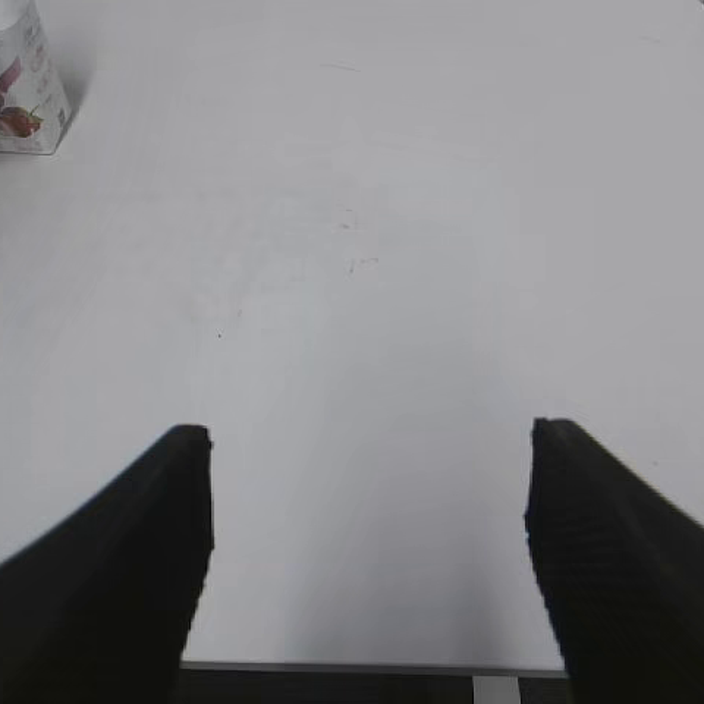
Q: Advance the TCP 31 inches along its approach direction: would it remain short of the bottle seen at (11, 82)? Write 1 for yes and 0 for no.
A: 0
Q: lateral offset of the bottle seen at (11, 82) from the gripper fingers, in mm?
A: 223 to the left
